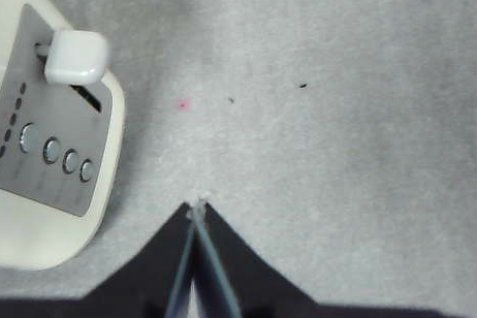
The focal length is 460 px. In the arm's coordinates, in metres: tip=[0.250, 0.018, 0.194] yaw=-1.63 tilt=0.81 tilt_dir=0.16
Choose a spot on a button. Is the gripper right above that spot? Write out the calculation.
Button: at (52, 150)
Where the gripper would land: (262, 276)
Error right in the image ≈ -0.096 m
Error up in the image ≈ 0.051 m
Image right, in the arm's axes = (cos(yaw), sin(yaw)) = (cos(-1.63), sin(-1.63)) = (-0.059, -0.998)
Image up, in the arm's axes = (-sin(yaw), cos(yaw)) = (0.998, -0.059)
Move = error right * image right + error up * image up = -0.096 * (-0.059, -0.998) + 0.051 * (0.998, -0.059) = (0.057, 0.093) m
New position = tip + move = (0.250, 0.018) + (0.057, 0.093) = (0.307, 0.111) m
Length of the move = sqrt(0.057^2 + 0.093^2) = 0.109 m
Lined up (within 0.02 m)? 0.109 >= 0.02, so no
